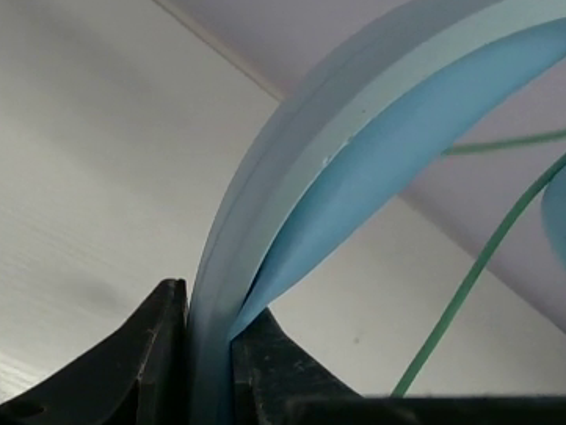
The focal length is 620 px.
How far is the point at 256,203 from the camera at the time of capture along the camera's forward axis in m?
0.108

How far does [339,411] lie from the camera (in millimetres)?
33

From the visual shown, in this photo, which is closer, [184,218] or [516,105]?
[184,218]

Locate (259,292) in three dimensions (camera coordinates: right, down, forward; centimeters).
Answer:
(-0.4, 1.4, 10.9)

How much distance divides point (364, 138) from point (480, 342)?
641mm

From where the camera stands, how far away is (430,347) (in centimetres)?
61.4

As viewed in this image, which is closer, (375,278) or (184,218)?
(184,218)

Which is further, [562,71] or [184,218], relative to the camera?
[562,71]

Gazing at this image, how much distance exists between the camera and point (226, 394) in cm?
11.0

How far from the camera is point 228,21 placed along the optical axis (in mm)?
550

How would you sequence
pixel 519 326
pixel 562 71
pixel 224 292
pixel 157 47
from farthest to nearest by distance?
1. pixel 519 326
2. pixel 562 71
3. pixel 157 47
4. pixel 224 292

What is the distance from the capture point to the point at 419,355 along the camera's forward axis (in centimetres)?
59.5

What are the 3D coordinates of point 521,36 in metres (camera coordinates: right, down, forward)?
(0.044, -0.033, 0.119)

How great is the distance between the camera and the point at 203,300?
0.362 feet

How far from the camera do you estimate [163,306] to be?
0.399ft

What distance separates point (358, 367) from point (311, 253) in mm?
437

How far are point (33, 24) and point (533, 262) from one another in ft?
2.094

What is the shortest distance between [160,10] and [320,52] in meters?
0.149

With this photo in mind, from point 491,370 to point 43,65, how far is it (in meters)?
0.560

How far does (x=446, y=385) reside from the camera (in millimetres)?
618

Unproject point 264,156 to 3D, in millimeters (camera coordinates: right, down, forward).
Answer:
(-4, -11, 116)

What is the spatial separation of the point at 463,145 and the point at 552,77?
106 millimetres

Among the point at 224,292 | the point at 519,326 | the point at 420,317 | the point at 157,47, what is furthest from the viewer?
the point at 519,326
